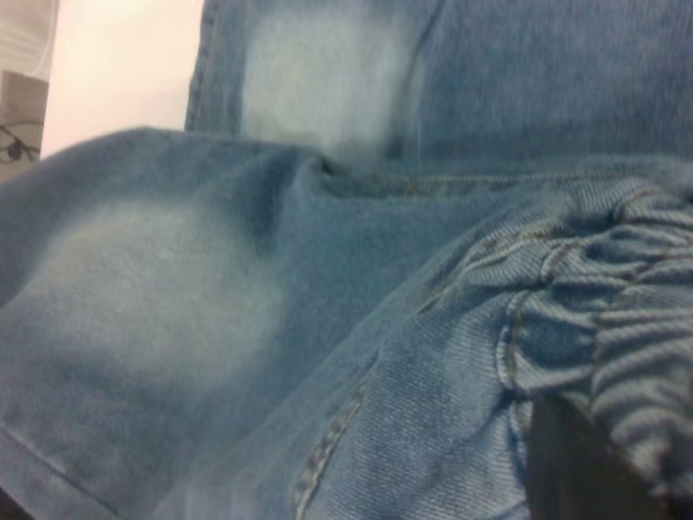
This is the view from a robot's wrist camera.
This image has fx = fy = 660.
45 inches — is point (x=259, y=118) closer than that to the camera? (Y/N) Y
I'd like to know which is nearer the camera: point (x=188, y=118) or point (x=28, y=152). point (x=188, y=118)
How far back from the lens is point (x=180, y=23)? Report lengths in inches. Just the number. 22.4
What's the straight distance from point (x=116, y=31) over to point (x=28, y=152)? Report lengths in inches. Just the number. 42.2
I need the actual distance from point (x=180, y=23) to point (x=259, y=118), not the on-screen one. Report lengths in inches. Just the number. 6.9
